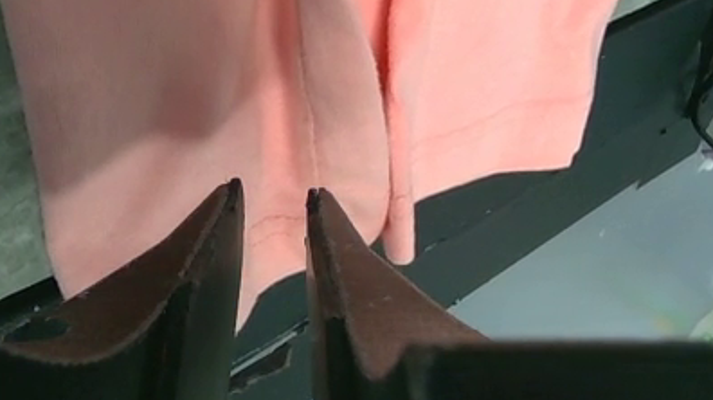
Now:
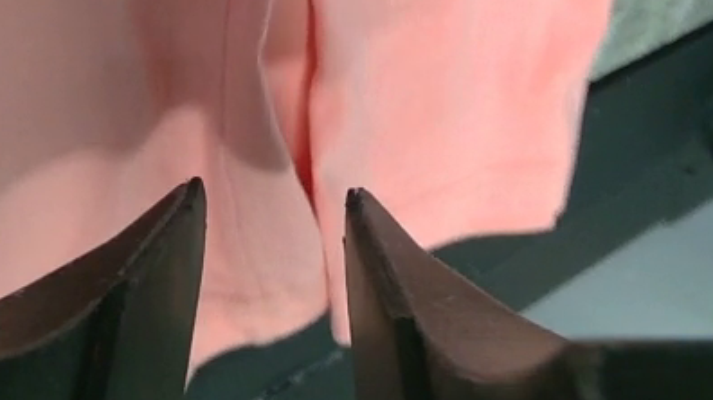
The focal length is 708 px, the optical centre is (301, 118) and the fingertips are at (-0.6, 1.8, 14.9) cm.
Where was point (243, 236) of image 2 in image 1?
[319, 151]
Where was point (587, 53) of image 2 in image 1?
out of view
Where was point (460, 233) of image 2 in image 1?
[490, 167]
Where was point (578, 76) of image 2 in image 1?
[605, 14]
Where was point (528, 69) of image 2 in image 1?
[564, 6]
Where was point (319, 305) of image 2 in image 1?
[378, 224]
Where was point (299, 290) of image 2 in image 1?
[363, 208]
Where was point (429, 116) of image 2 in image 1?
[483, 41]
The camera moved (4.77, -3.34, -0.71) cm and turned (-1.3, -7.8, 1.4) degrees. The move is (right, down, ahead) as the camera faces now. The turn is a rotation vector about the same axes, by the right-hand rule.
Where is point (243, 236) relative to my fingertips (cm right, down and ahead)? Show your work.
In image 1: (319, 151)
Lens distortion: small
Corrected for the turn = (319, 151) rotated by (1.3, 7.8, -1.4) degrees = (417, 134)
Disparity in x = 417 − 243 = 174 px
Pixels from centre = 417 − 301 = 116 px
Depth = (focal length × move right − pixels from centre × move ahead) / disparity = (708 × 4.77 − 116 × (-0.71)) / 174 = (3377.16 − (-82.36)) / 174 = 3459.52 / 174 = 19.9 cm
Right of the camera = (x − centre x) × depth / focal length = (243 − 301) × 19.9 / 708 = -1.6 cm
Down from the camera = (y − centre y) × depth / focal length = (236 − 118) × 19.9 / 708 = 3.3 cm
From the fingertips = (right, down, depth) − fingertips = (-1.6, 3.3, 19.9) − (-0.6, 1.8, 14.9) = (-1.0, 1.5, 5.0) cm
Between the fingers? no
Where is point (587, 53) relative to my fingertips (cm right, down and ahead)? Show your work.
In image 1: out of view, so can't triangulate
Depth ≈ 24.8 cm
Right of the camera = (x − centre x) × depth / focal length = (587 − 301) × 24.8 / 708 = 10.0 cm
Down from the camera = (y − centre y) × depth / focal length = (53 − 118) × 24.8 / 708 = -2.3 cm
From the fingertips = (right, down, depth) − fingertips = (10.0, -2.3, 24.8) − (-0.6, 1.8, 14.9) = (10.6, -4.1, 9.9) cm
Between the fingers? no
